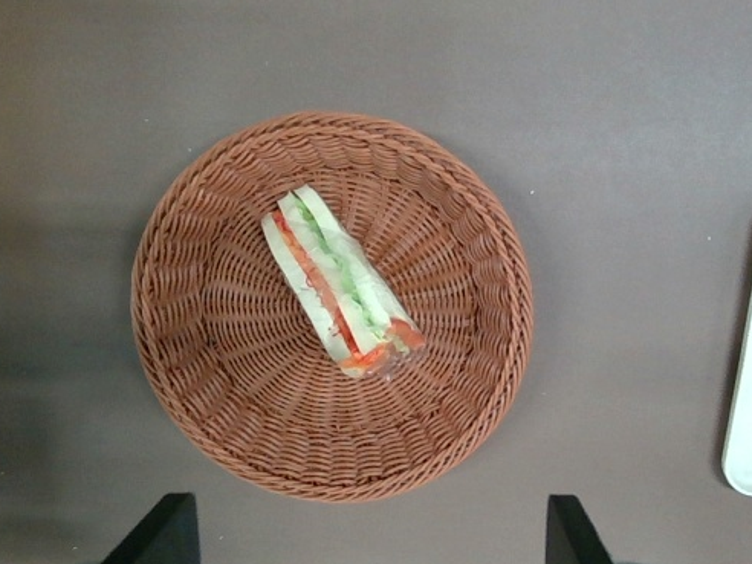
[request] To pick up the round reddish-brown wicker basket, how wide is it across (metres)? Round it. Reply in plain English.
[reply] I'd estimate 0.29m.
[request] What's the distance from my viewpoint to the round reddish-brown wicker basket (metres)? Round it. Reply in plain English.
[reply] 0.48m from the camera.
